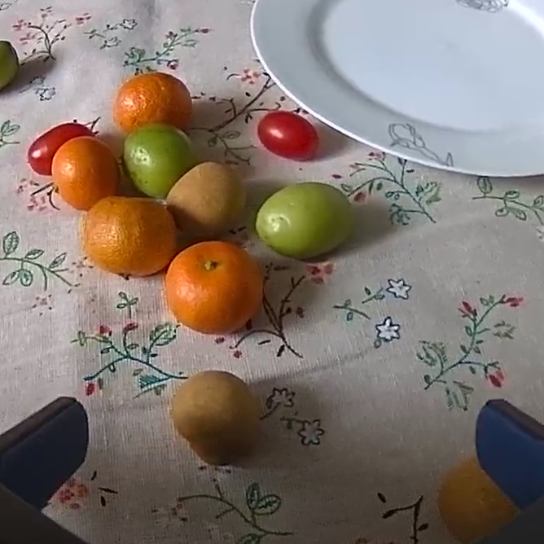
Question: Which way should I push the yellowish fruit located at [206, 204] to get it closer to the brown fruit located at [473, 506]: right or left, from the camera's view?
Options: right | left
Answer: right

Question: If I tell a helper to swap the brown fruit located at [473, 506] with the yellowish fruit located at [206, 204], in which direction would they carry the brown fruit located at [473, 506] across the image, right or left?
Options: left | right
Answer: left

Question: Cropping in from just one edge, from which edge, bottom or top, would the yellowish fruit located at [206, 204] survive longer than the brown fruit located at [473, 506]?
Options: bottom | top
Answer: bottom

Question: Which is safer from a crop that removes the top part of the photo, the yellowish fruit located at [206, 204] or the brown fruit located at [473, 506]?
Options: the yellowish fruit | the brown fruit
Answer: the brown fruit

